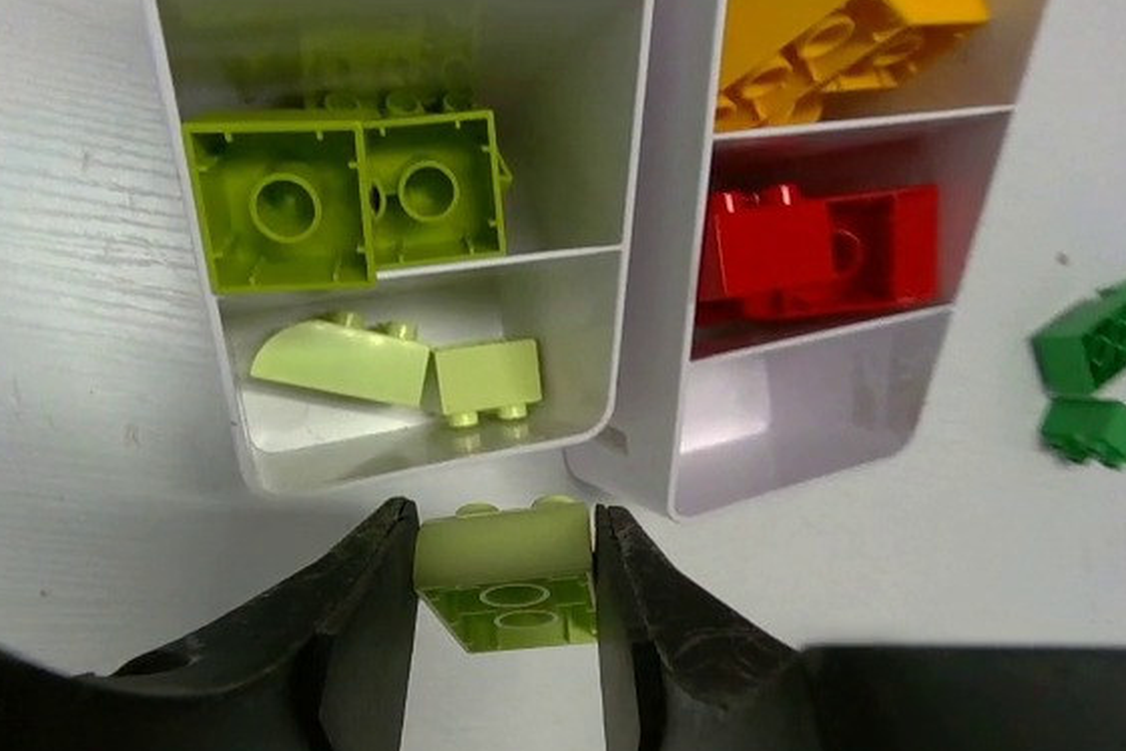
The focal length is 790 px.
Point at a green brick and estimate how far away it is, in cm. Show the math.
Position in the image: (336, 356)
Endpoints: (269, 339), (427, 369)
Size in pixels = √((427 − 269)² + (369 − 339)²) = 161 px
Physical size ≈ 4.4 cm
Depth = focal length × physical size / size in pixels = 790 × 4.4 / 161 = 21.6 cm
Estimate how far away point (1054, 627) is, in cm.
39.8
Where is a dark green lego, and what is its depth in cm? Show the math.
Position in the image: (1080, 430)
Endpoints: (1092, 459), (1101, 399)
Size in pixels = √((1101 − 1092)² + (459 − 399)²) = 61 px
Physical size ≈ 2.8 cm
Depth = focal length × physical size / size in pixels = 790 × 2.8 / 61 = 36.3 cm
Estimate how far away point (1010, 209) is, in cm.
35.9
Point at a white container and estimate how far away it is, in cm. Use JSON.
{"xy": [558, 15], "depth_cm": 16.5}
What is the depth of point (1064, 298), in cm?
37.8
